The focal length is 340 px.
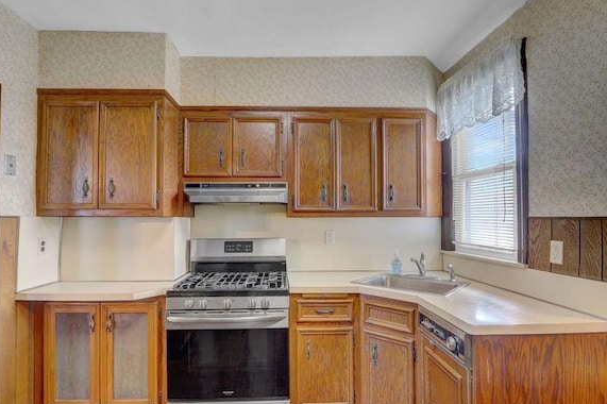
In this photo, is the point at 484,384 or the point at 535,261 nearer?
the point at 484,384

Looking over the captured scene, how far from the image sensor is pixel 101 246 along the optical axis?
2.40 metres

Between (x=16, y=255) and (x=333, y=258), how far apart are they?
2113mm

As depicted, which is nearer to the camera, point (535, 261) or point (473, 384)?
point (473, 384)

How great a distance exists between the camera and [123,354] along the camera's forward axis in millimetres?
2113

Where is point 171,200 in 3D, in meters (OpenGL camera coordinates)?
(-0.93, 0.01, -2.38)

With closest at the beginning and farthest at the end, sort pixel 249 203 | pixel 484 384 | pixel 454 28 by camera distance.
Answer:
1. pixel 484 384
2. pixel 454 28
3. pixel 249 203

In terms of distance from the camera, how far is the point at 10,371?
193 cm

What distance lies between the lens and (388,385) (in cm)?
204

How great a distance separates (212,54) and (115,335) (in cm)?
207

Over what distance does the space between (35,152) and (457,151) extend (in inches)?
117

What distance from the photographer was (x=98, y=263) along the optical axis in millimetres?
2394

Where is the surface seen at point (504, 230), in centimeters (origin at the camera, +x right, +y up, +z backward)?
(124, -18, -210)

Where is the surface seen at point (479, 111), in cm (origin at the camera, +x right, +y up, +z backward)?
(110, 57, -214)

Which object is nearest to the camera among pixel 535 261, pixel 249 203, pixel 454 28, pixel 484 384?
pixel 484 384

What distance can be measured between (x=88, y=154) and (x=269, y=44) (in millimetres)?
1451

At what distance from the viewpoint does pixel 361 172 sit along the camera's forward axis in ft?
8.50

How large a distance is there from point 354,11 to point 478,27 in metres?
0.82

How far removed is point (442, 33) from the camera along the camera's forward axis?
2.31m

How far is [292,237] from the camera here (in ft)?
9.12

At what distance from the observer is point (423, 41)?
2432mm

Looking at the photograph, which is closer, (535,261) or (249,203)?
(535,261)

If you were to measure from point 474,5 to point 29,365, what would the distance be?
3453 mm
